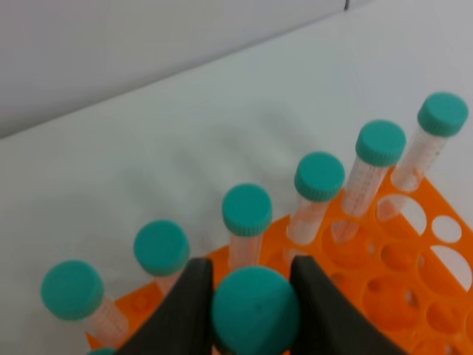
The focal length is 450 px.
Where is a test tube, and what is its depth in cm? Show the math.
Location: (256, 309)
Opposite edges: (211, 310), (299, 310)
Span in the image = 299 − 211 = 88 px
Physical span ≈ 1.9 cm
Distance from the camera = focal length × physical span / span in the image = 450 × 1.9 / 88 = 9.7 cm
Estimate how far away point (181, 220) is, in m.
0.299
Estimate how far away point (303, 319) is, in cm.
9.6
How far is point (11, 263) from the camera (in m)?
0.286
